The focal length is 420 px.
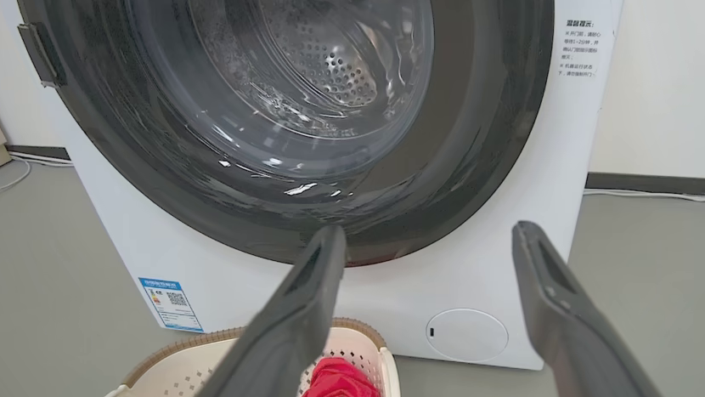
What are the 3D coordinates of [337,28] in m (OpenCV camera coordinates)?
(-0.014, -0.162, 0.391)

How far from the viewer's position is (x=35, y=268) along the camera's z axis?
0.93 meters

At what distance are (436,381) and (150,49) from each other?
0.53m

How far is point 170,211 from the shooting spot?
0.50 meters

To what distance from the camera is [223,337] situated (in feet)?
1.68

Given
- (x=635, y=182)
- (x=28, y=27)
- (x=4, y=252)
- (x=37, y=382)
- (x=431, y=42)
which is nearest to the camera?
(x=431, y=42)

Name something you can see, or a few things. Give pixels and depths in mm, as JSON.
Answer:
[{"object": "laundry basket", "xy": [160, 390], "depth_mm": 508}]

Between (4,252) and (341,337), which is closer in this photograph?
(341,337)

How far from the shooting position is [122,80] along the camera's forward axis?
1.436 feet

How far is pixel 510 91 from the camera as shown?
30.1cm

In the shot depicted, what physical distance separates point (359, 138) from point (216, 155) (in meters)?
0.16

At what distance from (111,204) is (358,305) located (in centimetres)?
33.5

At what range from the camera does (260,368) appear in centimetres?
7.3

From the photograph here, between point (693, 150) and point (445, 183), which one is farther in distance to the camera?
point (693, 150)

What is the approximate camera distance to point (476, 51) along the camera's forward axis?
29.7cm

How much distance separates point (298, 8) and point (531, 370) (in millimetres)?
544

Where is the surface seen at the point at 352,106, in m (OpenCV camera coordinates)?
(0.000, -0.093, 0.423)

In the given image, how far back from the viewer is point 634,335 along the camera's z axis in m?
0.57
